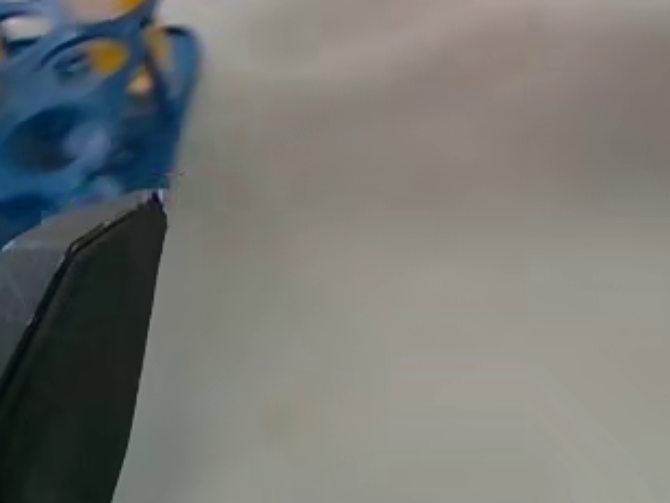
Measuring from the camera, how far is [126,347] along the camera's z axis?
0.292ft

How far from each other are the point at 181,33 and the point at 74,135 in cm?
9.7

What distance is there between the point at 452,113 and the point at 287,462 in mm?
135

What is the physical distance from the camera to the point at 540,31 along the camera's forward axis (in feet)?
1.035

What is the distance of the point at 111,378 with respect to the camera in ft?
0.277

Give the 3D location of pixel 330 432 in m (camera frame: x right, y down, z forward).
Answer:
(-0.001, 0.047, 0.227)

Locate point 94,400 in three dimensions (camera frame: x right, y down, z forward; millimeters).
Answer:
(-22, 13, 80)

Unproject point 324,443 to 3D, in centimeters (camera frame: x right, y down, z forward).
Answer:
(-0.3, 4.9, 22.5)

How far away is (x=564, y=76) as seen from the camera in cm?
29.7

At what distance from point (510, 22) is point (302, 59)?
0.082 metres

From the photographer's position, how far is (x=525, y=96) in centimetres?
29.4

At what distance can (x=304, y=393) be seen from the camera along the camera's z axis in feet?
0.774

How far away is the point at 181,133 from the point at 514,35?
13.0cm

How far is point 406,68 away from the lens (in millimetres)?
314

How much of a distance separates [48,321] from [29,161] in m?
0.197

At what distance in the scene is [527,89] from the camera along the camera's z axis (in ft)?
0.970

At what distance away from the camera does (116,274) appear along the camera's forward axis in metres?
0.087
